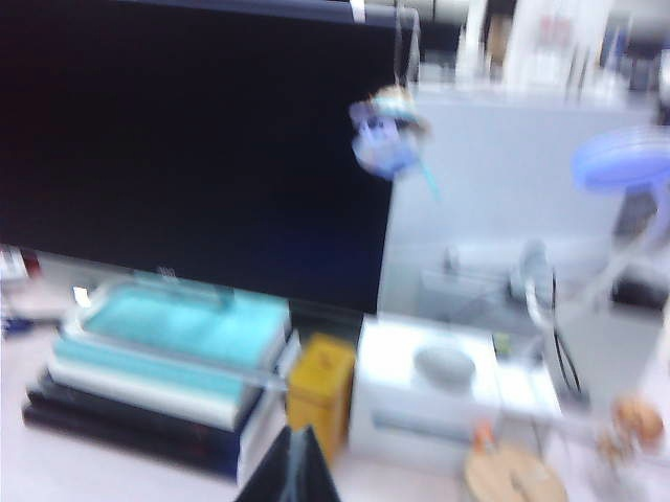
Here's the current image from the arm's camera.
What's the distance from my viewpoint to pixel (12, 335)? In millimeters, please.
about 762 mm
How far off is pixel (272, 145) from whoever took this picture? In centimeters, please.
about 48 cm
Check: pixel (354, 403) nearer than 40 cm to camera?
nope
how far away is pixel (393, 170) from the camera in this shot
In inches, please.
about 17 in
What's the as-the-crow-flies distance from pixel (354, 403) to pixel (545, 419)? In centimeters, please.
about 22 cm
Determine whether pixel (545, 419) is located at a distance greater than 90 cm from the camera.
nope
